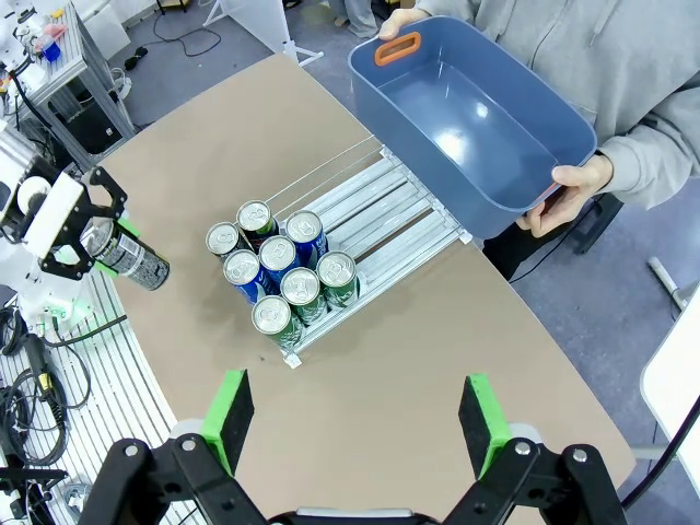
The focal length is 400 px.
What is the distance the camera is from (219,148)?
0.776 meters

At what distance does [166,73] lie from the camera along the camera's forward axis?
2078mm

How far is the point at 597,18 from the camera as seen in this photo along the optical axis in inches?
13.32

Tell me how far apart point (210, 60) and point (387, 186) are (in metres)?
2.011

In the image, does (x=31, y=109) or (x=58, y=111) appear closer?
(x=31, y=109)

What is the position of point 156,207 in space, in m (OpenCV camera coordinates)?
(-0.394, -0.134, 0.736)

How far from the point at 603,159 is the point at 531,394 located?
15.03 inches

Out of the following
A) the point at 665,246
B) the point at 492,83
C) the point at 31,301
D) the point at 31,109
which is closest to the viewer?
the point at 492,83

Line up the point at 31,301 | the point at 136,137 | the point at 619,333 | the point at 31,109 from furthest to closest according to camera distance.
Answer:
the point at 619,333 > the point at 31,109 > the point at 136,137 > the point at 31,301

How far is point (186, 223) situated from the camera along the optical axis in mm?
717

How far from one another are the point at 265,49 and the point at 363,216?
1928mm

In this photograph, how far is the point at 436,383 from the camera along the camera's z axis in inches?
23.32

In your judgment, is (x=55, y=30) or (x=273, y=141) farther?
(x=55, y=30)

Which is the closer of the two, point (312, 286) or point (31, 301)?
point (312, 286)

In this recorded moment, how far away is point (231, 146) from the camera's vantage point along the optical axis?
0.776 metres

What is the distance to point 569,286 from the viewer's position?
1.546 metres

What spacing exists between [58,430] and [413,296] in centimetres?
86.6

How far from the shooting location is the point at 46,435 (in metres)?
0.695

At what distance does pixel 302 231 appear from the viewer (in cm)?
53.9

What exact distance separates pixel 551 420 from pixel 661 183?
0.410m

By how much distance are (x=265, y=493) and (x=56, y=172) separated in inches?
21.13

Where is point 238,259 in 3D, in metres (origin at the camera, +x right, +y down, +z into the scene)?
(-0.152, -0.017, 0.528)

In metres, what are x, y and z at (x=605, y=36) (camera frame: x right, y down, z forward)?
(0.318, -0.293, 0.350)
